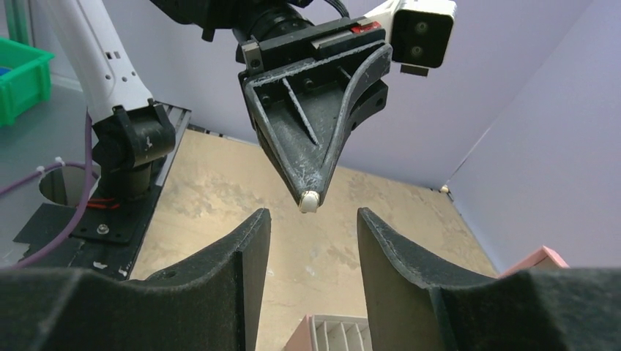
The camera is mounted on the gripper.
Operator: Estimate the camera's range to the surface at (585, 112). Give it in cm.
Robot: 63.5
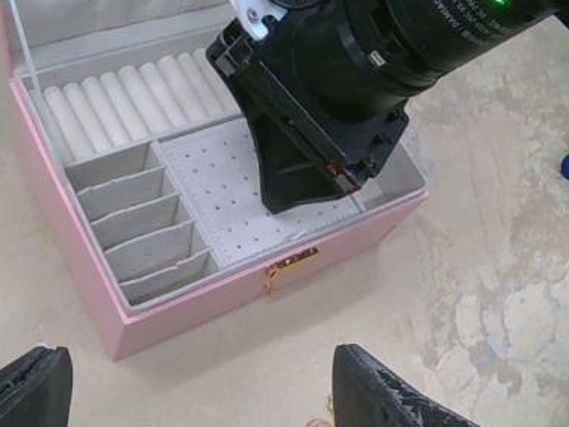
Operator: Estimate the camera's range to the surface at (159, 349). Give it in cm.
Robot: 42.1
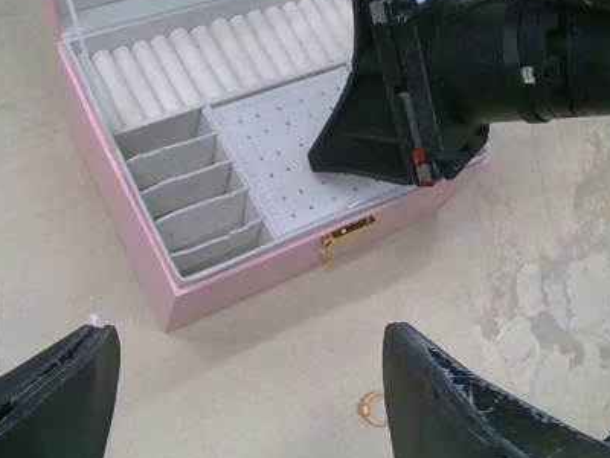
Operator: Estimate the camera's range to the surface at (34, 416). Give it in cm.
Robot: 9.5
